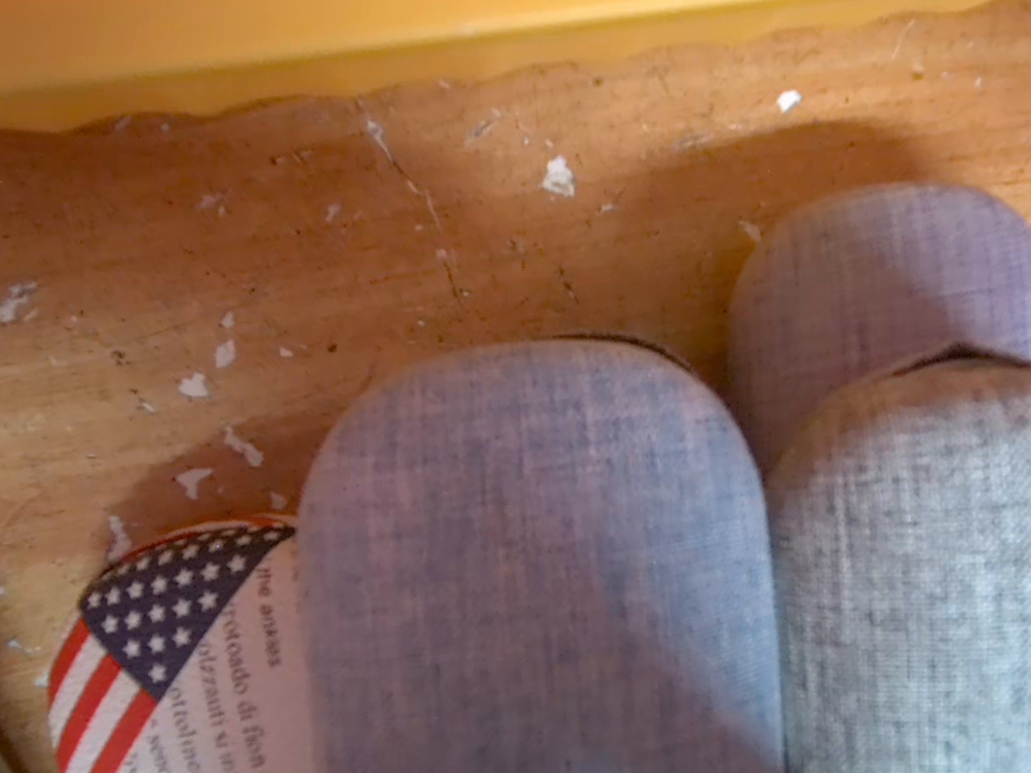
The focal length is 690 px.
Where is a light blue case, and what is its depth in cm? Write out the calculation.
Position in the image: (541, 605)
Endpoints: (311, 741), (780, 707)
Size in the image = sqrt((780 - 311)**2 + (741 - 707)**2) = 470 px
Physical size ~ 5.6 cm
Distance from the camera = focal length * physical size / size in the image = 690 * 5.6 / 470 = 8.2 cm
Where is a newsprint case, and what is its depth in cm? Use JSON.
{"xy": [187, 712], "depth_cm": 10.8}
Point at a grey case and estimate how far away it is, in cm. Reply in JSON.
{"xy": [988, 656], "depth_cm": 8.4}
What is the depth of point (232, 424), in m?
0.133
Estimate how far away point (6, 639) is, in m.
0.132
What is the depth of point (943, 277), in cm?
12.1
